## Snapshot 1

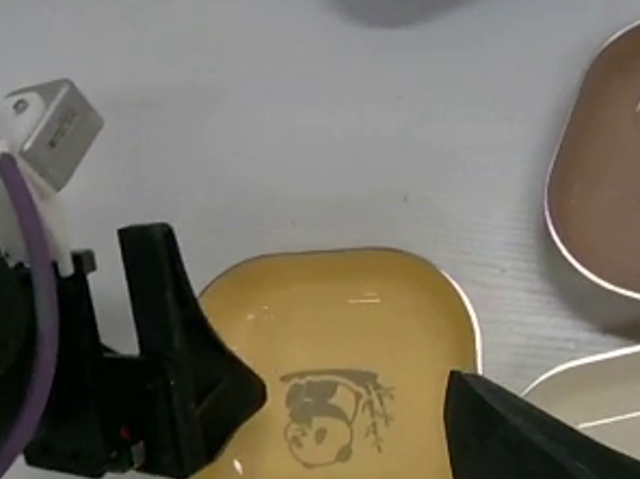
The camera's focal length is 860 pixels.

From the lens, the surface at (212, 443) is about 35 centimeters away.
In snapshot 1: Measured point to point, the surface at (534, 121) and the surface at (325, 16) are 14 centimeters apart.
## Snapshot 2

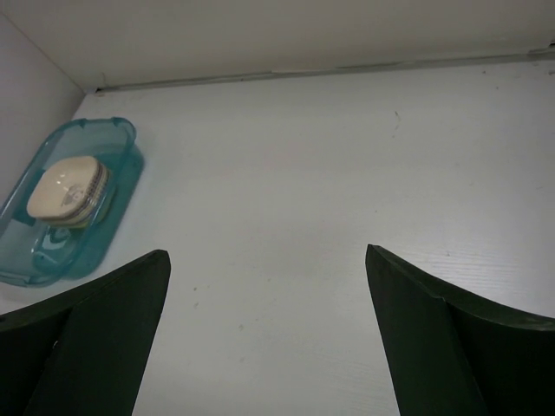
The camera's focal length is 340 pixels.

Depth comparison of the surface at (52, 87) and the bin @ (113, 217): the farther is the surface at (52, 87).
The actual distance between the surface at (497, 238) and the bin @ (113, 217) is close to 66 centimeters.
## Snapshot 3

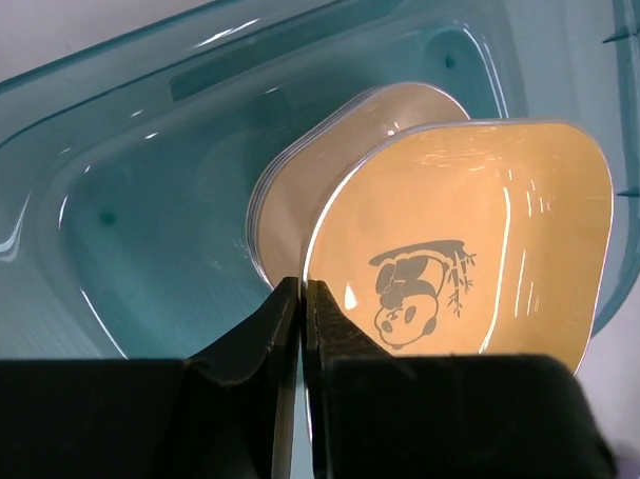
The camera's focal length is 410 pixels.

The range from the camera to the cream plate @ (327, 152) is 21 centimeters.
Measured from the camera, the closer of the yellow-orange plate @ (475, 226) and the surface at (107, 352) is the yellow-orange plate @ (475, 226).
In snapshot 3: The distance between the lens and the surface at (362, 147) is 21 centimeters.
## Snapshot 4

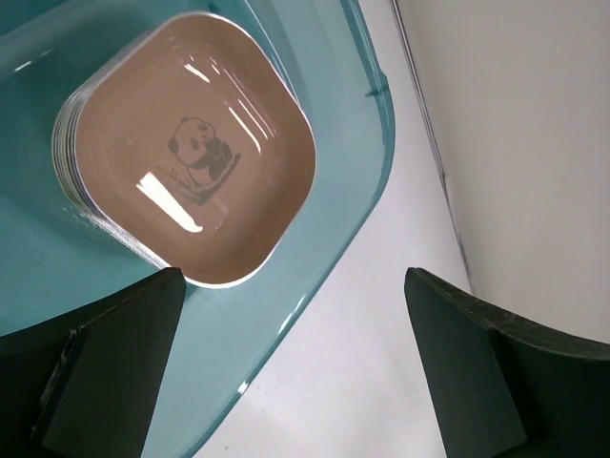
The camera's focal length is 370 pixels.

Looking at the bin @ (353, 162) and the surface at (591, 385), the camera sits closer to the surface at (591, 385).
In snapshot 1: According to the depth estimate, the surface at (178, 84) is 51 centimeters from the camera.
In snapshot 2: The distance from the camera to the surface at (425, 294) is 9 centimeters.
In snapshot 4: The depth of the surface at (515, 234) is 64 centimeters.
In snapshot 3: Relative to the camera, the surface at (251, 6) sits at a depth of 22 centimeters.
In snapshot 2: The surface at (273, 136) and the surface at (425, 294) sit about 62 centimeters from each other.
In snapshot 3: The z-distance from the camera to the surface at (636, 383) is 47 centimeters.
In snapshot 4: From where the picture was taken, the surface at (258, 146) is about 29 centimeters away.
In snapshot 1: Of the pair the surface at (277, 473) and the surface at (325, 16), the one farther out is the surface at (325, 16).
